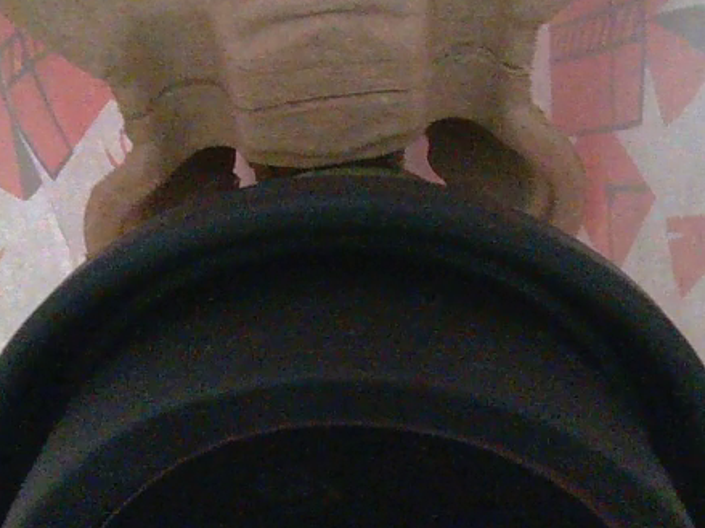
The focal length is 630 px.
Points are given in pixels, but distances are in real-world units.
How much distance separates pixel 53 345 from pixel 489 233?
46mm

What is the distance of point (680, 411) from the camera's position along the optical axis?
0.215 feet

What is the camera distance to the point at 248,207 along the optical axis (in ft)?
0.198

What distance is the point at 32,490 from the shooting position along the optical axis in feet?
0.182

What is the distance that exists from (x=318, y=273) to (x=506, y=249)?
18 mm

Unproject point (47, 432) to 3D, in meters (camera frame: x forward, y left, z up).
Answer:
(0.069, 0.034, -0.019)

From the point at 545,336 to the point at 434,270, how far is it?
0.012 m

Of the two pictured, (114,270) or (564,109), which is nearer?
(114,270)

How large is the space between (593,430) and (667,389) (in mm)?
16

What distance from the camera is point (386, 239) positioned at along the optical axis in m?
0.061

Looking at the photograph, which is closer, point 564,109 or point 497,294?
point 497,294

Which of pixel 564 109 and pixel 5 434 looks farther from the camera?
pixel 564 109

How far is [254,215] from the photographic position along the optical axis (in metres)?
0.060

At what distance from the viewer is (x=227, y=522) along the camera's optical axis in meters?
0.058

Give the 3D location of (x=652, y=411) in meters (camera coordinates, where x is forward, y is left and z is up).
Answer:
(0.068, -0.032, -0.016)

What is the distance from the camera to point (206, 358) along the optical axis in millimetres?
55

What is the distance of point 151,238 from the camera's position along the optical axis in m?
0.061

